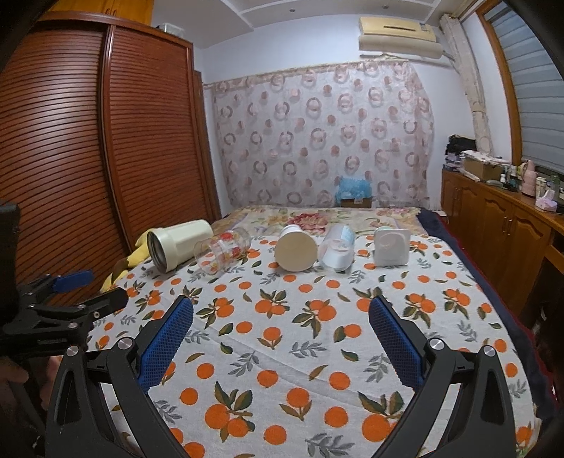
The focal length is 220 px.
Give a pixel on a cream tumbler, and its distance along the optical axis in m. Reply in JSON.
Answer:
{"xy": [177, 242], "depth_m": 0.389}

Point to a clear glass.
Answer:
(221, 253)

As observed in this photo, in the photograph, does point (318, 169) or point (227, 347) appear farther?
point (318, 169)

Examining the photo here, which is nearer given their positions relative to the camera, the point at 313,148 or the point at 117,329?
the point at 117,329

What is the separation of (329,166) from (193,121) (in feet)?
4.50

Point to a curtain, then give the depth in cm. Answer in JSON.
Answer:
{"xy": [324, 141], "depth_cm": 198.7}

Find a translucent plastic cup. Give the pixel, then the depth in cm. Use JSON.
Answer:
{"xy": [338, 248], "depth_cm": 33.4}

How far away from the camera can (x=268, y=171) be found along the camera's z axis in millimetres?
2254

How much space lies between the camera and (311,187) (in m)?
2.21

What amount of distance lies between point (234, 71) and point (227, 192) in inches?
57.64

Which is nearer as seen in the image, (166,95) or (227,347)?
(227,347)

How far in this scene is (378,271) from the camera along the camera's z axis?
1.059 feet

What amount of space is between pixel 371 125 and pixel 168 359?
7.409 feet

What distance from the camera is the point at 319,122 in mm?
1918

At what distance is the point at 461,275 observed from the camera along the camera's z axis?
0.26m

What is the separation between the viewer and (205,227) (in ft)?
1.50

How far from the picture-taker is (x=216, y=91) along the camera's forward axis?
199.2 centimetres

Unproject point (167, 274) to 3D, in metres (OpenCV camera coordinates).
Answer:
(-0.229, 0.074, 0.394)

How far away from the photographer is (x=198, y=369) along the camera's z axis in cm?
19.3

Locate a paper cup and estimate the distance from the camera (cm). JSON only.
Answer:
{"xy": [295, 247], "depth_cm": 34.7}

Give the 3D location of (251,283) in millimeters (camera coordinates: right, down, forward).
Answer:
(-47, 74, 343)

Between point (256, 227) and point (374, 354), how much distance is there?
1182mm

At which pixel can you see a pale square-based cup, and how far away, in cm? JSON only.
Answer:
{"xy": [391, 247], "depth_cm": 32.6}
